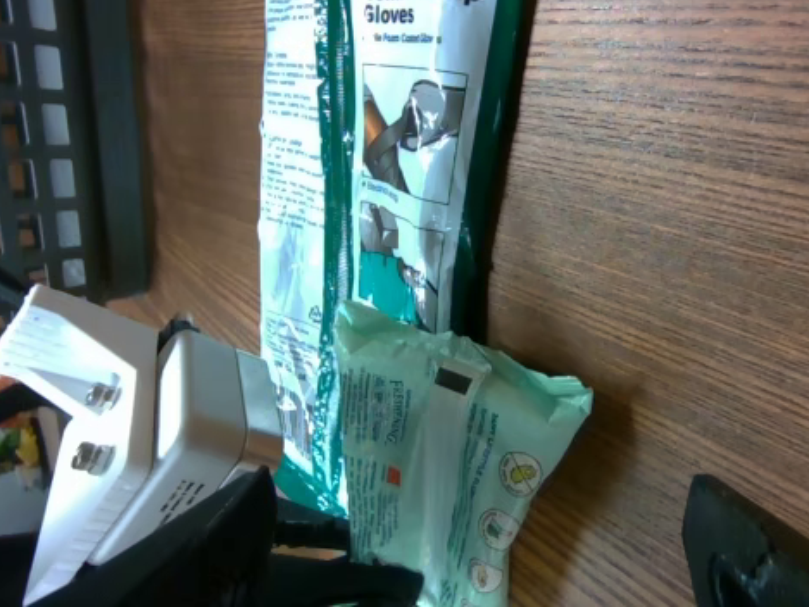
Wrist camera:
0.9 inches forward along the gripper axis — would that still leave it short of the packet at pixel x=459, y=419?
Yes.
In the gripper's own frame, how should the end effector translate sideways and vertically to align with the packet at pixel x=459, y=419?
Left by 0.2 inches and down by 0.9 inches.
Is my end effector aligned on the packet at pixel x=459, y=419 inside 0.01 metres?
No.
